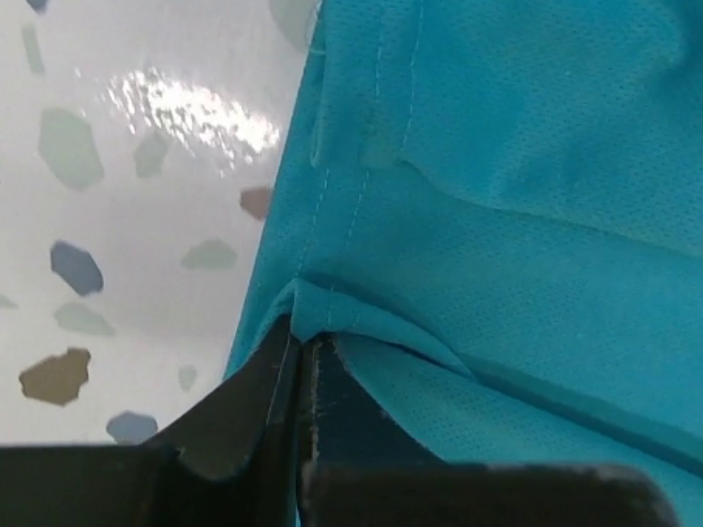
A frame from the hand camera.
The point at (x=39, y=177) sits 141 mm from the camera.
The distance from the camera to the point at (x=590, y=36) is 116 mm.
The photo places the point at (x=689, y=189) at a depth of 121 mm.
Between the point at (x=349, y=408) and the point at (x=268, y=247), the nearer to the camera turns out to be the point at (x=349, y=408).
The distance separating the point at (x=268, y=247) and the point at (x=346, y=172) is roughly 25 mm.
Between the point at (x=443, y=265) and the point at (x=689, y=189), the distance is 52 mm.
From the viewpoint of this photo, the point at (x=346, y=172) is 133 mm away.
